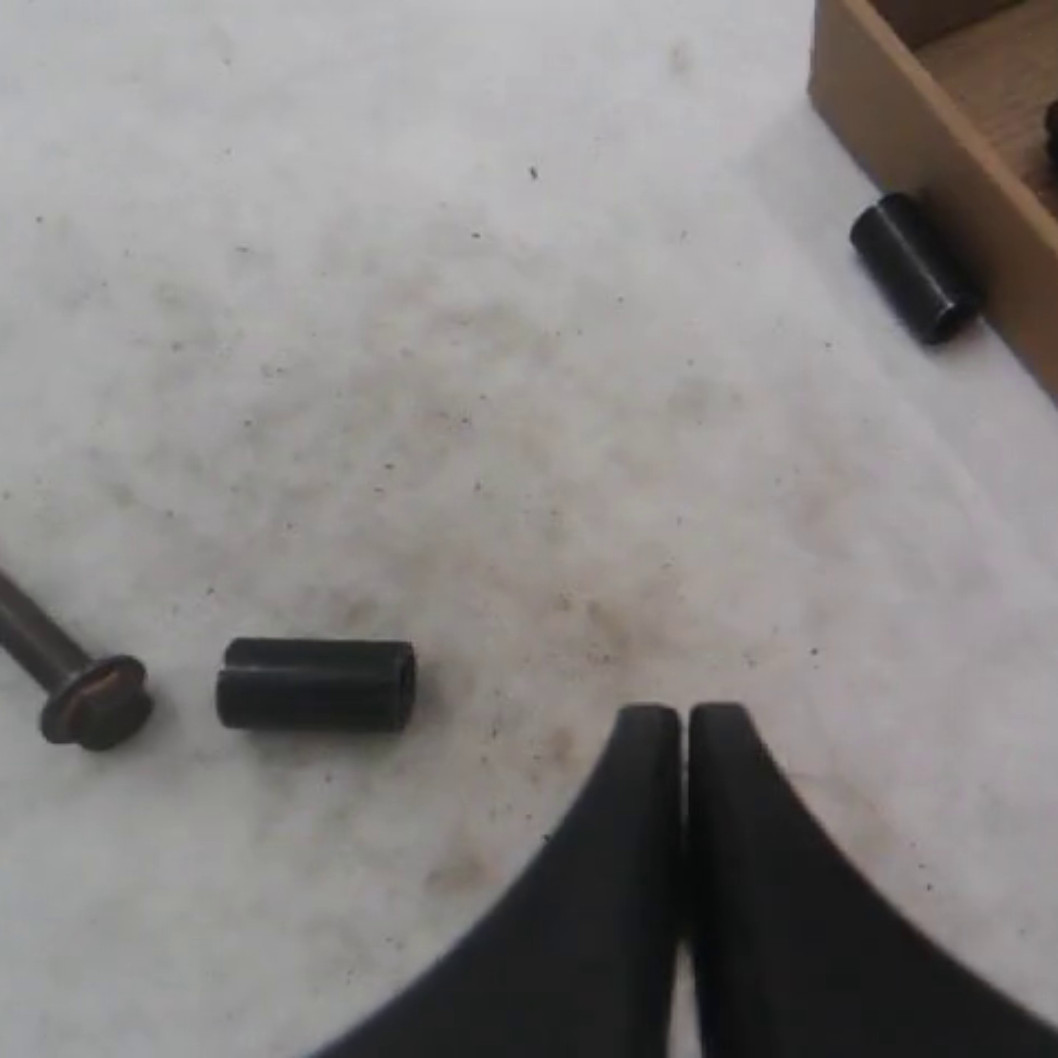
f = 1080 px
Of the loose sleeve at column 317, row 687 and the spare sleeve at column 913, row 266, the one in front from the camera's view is the loose sleeve.
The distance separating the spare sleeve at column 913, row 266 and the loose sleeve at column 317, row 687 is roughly 0.158 meters.
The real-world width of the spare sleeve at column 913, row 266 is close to 0.018 meters.
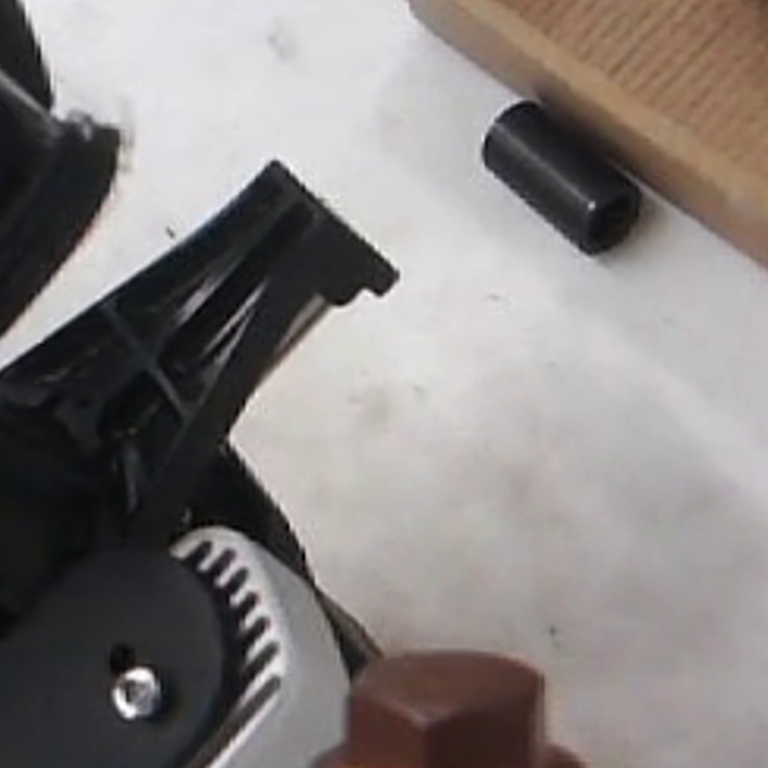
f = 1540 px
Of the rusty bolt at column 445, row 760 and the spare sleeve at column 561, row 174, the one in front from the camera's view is the rusty bolt.
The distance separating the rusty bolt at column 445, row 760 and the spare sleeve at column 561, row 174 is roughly 0.234 meters.
